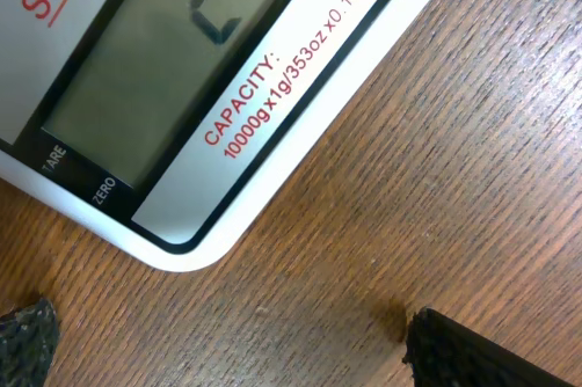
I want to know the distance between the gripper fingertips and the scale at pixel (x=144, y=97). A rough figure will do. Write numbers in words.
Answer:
Sixty millimetres
